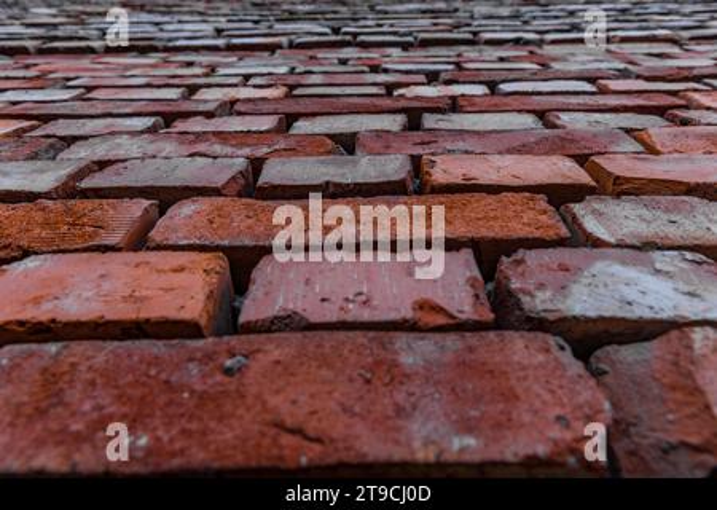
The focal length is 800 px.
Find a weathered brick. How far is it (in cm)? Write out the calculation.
Location: (459, 231)
Edge pixels: (150, 235), (561, 222)
Size in the image = √((561 − 150)² + (235 − 222)²) = 411 px
Actual size ≈ 23.5 cm
Distance from the camera = focal length × actual size / size in the image = 800 × 23.5 / 411 = 45.7 cm
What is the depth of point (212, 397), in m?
0.351
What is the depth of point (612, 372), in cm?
36.5
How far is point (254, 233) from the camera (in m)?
0.449
